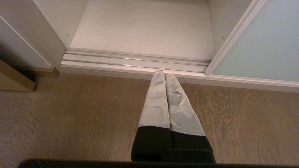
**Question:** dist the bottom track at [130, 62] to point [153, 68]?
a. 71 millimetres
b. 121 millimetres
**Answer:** b.

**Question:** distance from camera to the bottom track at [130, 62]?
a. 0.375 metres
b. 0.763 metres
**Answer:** b.

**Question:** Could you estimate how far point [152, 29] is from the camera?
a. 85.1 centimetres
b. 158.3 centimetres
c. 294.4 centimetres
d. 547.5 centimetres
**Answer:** a.

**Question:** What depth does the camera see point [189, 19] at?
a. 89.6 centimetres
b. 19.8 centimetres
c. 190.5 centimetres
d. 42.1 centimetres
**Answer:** a.

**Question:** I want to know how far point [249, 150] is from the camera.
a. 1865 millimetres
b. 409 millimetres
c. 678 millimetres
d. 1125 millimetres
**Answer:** c.

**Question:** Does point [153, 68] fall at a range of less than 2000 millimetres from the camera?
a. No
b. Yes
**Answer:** b.

